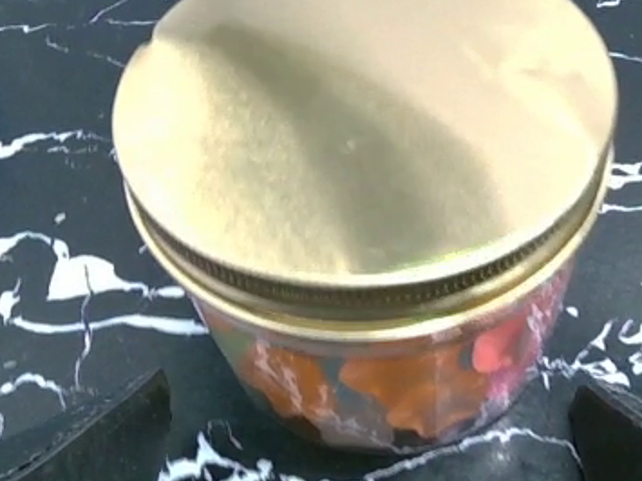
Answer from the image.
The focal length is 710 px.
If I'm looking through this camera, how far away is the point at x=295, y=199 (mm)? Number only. 103
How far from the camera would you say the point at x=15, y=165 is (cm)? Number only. 22.0
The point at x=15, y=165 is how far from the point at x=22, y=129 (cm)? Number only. 1.5
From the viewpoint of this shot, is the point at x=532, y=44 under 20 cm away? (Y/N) Y
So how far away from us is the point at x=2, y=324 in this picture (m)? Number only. 0.186
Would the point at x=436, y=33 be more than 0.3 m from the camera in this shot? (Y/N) N
